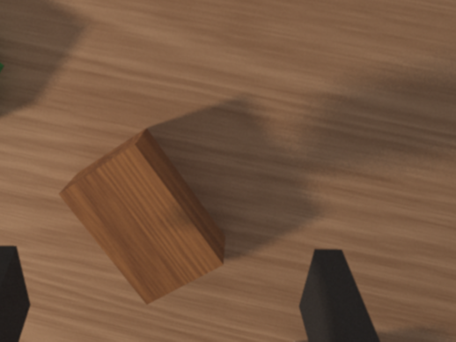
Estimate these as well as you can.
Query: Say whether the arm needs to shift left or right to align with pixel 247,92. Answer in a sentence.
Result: The side of the gripper that pixel 247,92 is on is the right.
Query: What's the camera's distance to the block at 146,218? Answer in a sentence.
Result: From where the picture was taken, the block at 146,218 is about 13.2cm away.
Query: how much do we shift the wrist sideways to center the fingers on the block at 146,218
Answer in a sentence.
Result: The lateral shift required before the jaws line up with the block at 146,218 is 0.6cm left.
